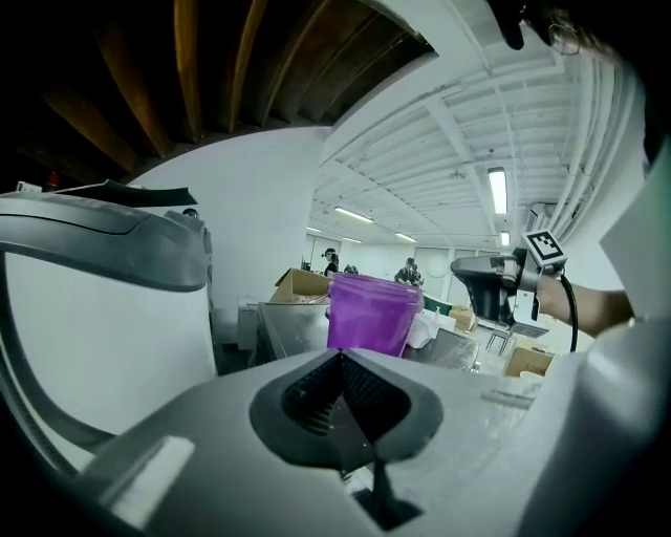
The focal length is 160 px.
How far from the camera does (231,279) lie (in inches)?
50.21

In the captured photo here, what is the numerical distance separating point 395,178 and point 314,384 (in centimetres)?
294.3

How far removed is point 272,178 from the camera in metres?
1.296

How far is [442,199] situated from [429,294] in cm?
394.7

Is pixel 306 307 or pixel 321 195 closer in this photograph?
pixel 306 307

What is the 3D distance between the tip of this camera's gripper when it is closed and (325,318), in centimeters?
40.9

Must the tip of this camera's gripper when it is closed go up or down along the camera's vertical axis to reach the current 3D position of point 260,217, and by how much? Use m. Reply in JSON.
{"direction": "up", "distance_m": 0.531}

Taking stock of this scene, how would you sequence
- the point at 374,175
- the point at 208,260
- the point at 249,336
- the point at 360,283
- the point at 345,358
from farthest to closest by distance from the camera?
the point at 374,175, the point at 249,336, the point at 208,260, the point at 360,283, the point at 345,358

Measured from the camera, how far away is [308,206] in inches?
64.10

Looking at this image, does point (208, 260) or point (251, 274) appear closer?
point (208, 260)

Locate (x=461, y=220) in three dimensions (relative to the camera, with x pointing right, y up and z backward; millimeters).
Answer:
(2964, 1158, -3094)

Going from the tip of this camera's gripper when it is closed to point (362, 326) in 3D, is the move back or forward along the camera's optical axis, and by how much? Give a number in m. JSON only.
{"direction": "forward", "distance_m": 0.105}

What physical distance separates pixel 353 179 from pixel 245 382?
3.042m

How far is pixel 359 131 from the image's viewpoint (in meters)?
1.292

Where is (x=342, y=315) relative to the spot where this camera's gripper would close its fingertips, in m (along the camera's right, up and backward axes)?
(0.000, -0.016, -0.122)

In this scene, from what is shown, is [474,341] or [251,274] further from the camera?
[251,274]

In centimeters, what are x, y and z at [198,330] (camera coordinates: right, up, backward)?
(-22.4, -10.0, -19.8)

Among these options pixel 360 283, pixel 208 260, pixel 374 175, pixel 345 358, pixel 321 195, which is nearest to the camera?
pixel 345 358

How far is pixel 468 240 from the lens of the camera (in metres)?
4.041

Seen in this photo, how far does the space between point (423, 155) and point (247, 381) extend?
247.5cm

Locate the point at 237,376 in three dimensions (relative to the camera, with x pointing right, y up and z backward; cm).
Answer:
(-5.1, -5.5, -6.5)

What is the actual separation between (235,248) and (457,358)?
1.576 m

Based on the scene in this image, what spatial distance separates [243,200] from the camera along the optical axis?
1195mm

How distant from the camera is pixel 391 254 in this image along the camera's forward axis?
567.6 centimetres

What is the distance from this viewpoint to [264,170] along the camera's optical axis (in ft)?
4.026

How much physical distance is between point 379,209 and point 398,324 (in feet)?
13.069

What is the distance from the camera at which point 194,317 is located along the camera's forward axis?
0.621ft
